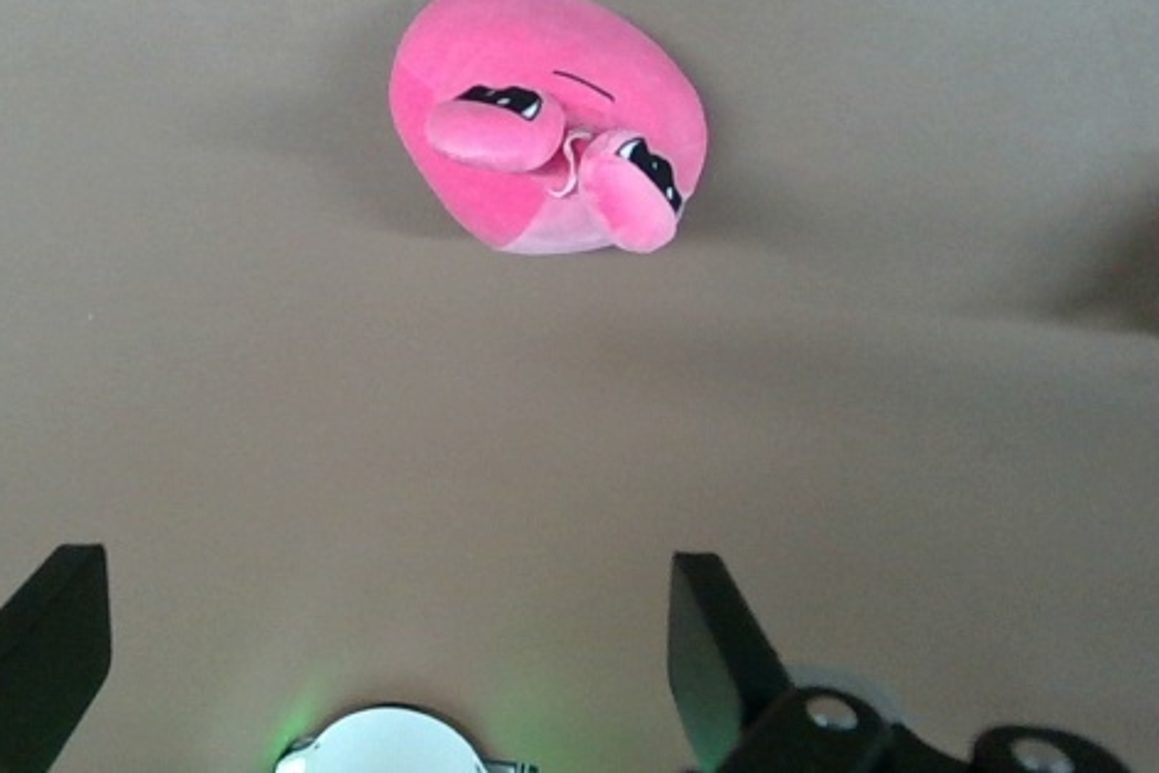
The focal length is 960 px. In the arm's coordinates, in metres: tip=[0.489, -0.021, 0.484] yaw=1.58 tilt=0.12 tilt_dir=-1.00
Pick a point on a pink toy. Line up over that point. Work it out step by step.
Pink toy: at (549, 119)
Going straight down, the gripper lands at: (505, 237)
Error right in the image ≈ 0.029 m
Error up in the image ≈ 0.079 m
Image right, in the arm's axes = (cos(yaw), sin(yaw)) = (cos(1.58), sin(1.58)) = (-0.009, 1.000)
Image up, in the arm's axes = (-sin(yaw), cos(yaw)) = (-1.000, -0.009)
Move = error right * image right + error up * image up = 0.029 * (-0.009, 1.000) + 0.079 * (-1.000, -0.009) = (-0.079, 0.028) m
New position = tip + move = (0.489, -0.021) + (-0.079, 0.028) = (0.410, 0.007) m
Distance to move = sqrt((-0.079)^2 + 0.028^2) = 0.084 m
Lined up before moving (within 0.02 m)? 0.084 >= 0.02, so no
